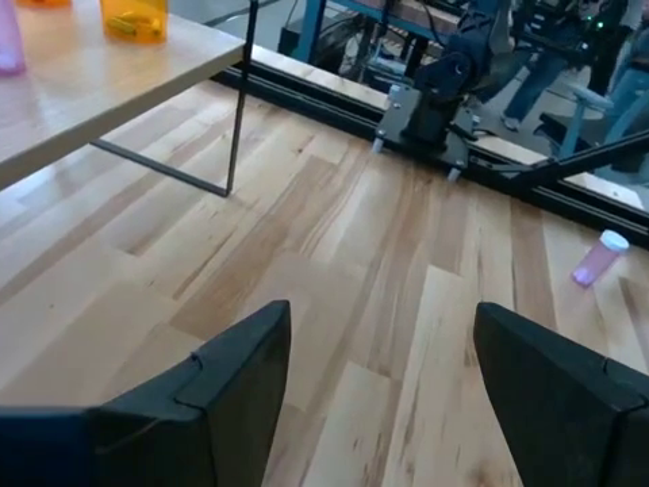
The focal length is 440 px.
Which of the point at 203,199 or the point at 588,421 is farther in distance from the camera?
the point at 203,199

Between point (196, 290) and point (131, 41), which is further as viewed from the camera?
point (196, 290)

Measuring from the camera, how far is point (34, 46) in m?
0.256

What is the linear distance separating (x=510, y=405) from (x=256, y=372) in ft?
0.169

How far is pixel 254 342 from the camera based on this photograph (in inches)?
3.16

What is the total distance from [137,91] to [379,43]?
8.379ft

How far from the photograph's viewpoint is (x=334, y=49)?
2.038 meters

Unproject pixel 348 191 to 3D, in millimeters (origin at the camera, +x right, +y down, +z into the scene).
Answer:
(27, -58, 491)

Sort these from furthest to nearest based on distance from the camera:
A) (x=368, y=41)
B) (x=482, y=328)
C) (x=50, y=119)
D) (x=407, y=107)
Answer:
(x=368, y=41) → (x=407, y=107) → (x=50, y=119) → (x=482, y=328)

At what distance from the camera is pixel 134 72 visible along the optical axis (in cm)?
26.2

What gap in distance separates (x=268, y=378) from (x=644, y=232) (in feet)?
2.096

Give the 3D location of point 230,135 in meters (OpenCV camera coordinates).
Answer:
(-0.109, -0.126, 0.523)

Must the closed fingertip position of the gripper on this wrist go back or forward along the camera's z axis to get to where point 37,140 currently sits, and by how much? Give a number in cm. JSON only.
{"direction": "forward", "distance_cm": 8.7}

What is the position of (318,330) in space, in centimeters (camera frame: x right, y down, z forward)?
(-0.4, 6.7, 33.7)

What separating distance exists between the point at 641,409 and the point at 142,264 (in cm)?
34.5

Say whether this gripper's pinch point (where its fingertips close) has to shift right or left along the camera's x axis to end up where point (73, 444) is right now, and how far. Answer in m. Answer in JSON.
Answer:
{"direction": "left", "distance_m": 0.037}

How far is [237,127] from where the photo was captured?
383mm

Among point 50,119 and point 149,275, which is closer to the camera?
point 50,119

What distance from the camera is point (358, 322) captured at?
352 millimetres

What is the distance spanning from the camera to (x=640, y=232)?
54.8cm

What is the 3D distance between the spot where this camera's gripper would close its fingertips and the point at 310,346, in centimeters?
22.4

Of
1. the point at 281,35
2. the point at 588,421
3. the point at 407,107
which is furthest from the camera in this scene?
the point at 281,35

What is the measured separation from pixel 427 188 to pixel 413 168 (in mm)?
44

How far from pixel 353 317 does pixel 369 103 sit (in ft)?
1.296

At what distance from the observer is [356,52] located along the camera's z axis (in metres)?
2.474

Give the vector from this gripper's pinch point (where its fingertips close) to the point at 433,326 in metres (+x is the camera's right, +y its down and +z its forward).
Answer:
(0.075, 0.050, 0.257)

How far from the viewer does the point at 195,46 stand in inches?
12.26
